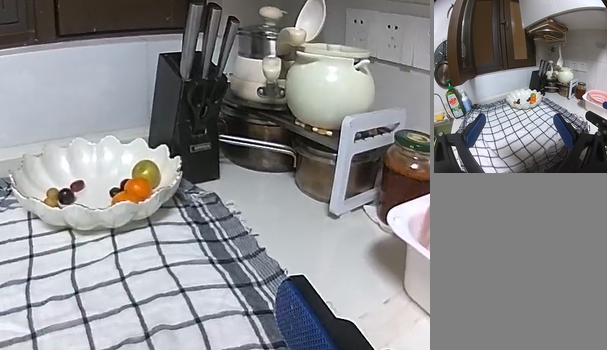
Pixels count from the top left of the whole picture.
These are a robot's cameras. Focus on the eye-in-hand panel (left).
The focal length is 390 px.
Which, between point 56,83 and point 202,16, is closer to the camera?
point 202,16

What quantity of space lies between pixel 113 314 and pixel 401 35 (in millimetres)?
652

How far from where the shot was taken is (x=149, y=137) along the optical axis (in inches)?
33.05

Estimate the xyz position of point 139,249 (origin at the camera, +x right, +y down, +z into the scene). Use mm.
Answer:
(-102, 103, 527)

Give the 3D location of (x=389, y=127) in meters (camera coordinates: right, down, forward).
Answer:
(0.303, -0.077, 0.622)

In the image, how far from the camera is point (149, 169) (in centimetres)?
65.3

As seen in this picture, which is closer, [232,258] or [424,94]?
[232,258]

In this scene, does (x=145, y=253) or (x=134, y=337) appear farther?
(x=145, y=253)

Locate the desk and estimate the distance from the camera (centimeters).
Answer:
[338, 238], 57.8 centimeters

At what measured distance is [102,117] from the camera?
0.784m

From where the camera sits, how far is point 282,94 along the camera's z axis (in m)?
0.729

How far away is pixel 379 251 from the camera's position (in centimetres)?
54.7

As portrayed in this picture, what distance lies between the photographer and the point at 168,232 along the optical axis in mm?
574

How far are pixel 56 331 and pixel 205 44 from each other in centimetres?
47.1

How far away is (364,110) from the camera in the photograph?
1.968 ft

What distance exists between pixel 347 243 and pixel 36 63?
2.078ft

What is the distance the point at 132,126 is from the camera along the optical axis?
32.46 inches

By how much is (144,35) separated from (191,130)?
0.943 feet
